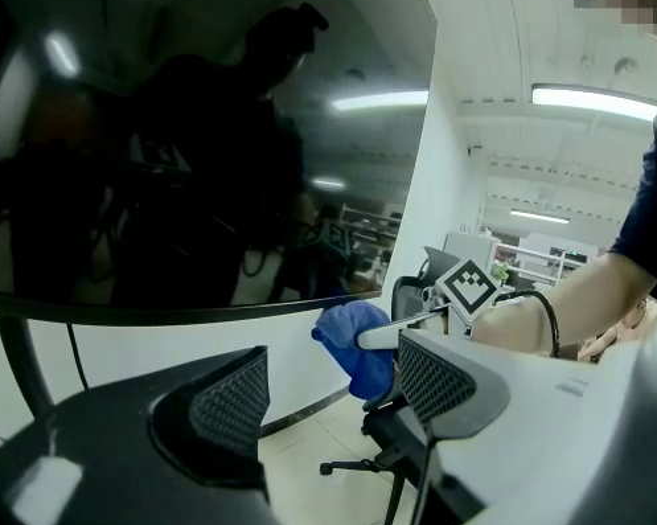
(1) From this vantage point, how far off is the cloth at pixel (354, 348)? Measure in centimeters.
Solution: 24.7 centimeters
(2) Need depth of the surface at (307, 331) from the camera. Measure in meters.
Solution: 0.844 meters
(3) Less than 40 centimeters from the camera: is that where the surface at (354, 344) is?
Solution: yes
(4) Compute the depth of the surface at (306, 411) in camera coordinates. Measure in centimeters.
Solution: 102.3 centimeters
